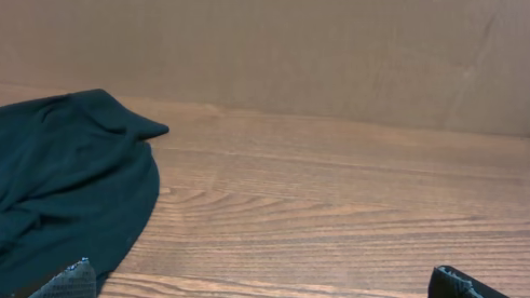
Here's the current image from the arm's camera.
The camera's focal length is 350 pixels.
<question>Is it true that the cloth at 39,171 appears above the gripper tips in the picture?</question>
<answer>yes</answer>
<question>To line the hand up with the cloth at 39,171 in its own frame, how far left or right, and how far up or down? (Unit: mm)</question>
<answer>241 mm left, then 108 mm down</answer>
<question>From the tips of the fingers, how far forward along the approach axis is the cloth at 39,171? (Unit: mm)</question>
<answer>about 256 mm</answer>
